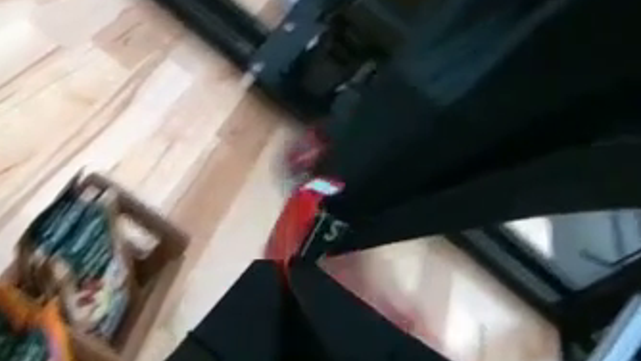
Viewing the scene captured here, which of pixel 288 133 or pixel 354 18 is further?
pixel 288 133

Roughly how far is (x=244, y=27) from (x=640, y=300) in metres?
0.467

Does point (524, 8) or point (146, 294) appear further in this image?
point (146, 294)

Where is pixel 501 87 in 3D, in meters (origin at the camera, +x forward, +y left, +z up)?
(0.109, -0.030, 0.015)

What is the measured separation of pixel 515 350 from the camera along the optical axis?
0.627 m

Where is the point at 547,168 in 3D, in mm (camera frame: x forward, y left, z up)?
(117, -40, 2)

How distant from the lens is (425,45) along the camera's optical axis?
124 millimetres

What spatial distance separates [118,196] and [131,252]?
0.131 ft

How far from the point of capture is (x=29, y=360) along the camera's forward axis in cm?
25.0

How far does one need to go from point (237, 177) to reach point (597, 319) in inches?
16.26

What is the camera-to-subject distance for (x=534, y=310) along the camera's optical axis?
695 mm

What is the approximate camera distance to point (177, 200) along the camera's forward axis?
1.490ft

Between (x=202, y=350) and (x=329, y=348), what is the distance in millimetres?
15

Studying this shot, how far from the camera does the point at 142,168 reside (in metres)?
0.449

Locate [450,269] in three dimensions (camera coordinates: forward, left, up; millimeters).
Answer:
(638, -124, -88)

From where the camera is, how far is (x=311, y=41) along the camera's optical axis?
606 millimetres

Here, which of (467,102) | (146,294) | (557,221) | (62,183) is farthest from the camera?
(557,221)

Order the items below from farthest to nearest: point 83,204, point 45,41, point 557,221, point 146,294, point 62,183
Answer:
point 557,221, point 45,41, point 62,183, point 146,294, point 83,204

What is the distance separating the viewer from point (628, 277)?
65.8 cm

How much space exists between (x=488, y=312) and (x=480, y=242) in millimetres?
75

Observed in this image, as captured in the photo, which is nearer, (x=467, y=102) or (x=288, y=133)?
(x=467, y=102)

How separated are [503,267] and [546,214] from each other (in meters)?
0.583

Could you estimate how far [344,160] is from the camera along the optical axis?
12.2 cm
